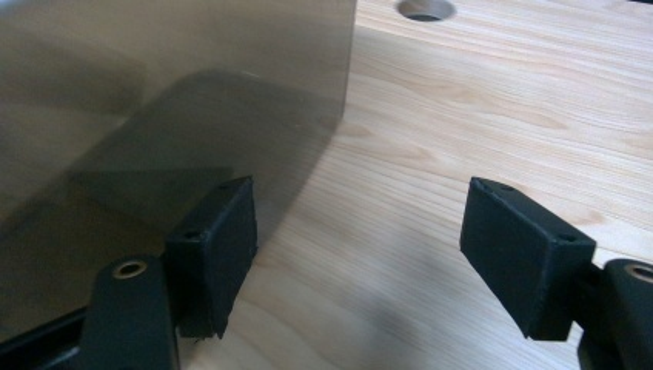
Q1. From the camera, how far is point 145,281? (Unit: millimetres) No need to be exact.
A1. 61 mm.

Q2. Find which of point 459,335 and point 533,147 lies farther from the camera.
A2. Point 533,147.

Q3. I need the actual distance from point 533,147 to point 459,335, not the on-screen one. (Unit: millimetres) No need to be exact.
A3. 115 mm.

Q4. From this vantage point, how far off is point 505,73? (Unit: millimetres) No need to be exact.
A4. 225 mm.

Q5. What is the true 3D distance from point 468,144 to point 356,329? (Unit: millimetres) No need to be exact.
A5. 118 mm.

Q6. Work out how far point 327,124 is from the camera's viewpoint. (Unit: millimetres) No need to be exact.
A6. 198 mm.

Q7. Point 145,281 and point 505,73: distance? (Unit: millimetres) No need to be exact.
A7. 244 mm.

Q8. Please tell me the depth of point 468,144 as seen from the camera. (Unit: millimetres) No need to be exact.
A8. 185 mm.

